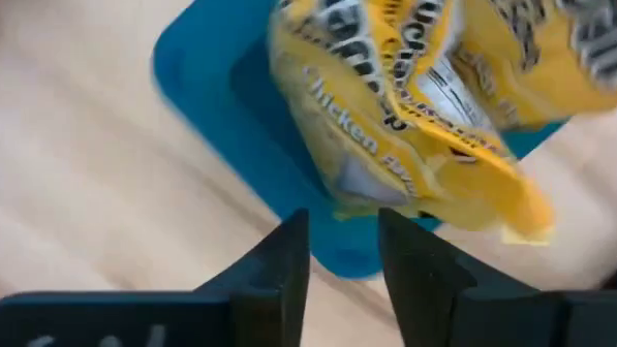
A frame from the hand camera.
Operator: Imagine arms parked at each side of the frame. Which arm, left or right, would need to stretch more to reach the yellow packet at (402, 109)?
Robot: Left.
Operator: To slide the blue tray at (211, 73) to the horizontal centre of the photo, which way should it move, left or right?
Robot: Right.
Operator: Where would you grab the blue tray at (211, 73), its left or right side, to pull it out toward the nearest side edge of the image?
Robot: Left.
